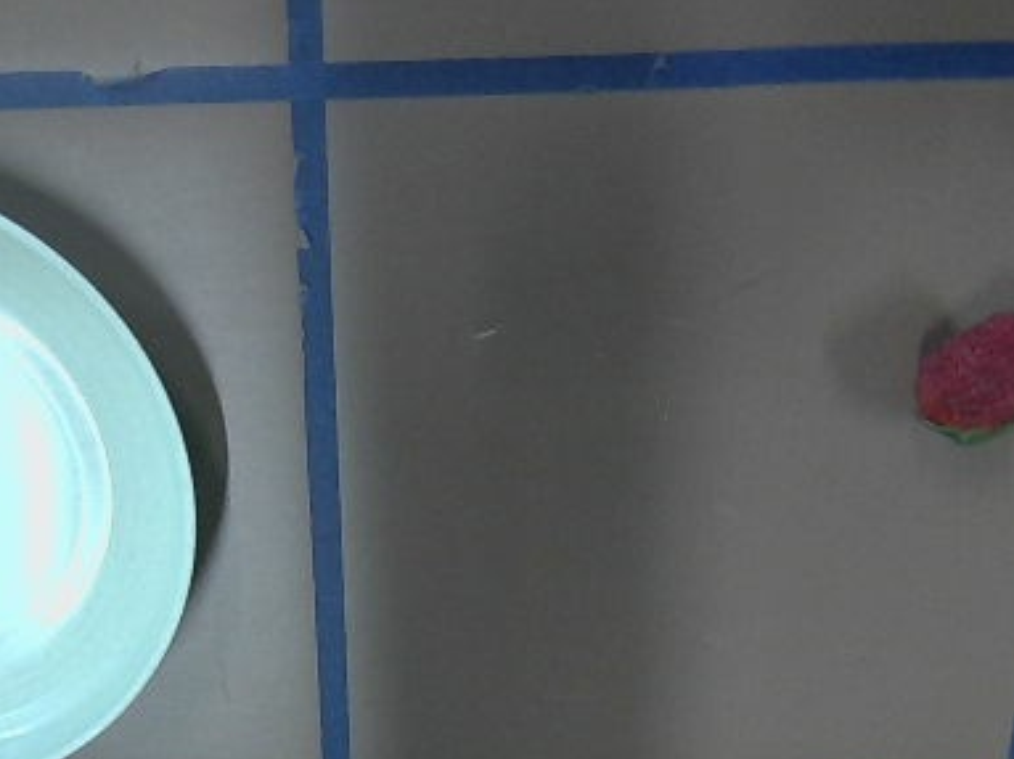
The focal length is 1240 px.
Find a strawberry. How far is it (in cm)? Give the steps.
Position in the image: (975, 376)
Edge pixels: (957, 334), (1003, 426)
Size in the image = √((1003 − 957)² + (426 − 334)²) = 103 px
Real size ≈ 3.0 cm
Depth = focal length × real size ÷ size in the image = 1240 × 3.0 ÷ 103 = 36.1 cm
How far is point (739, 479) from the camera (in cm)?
39.4
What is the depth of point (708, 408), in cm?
38.5
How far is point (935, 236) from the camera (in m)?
0.367
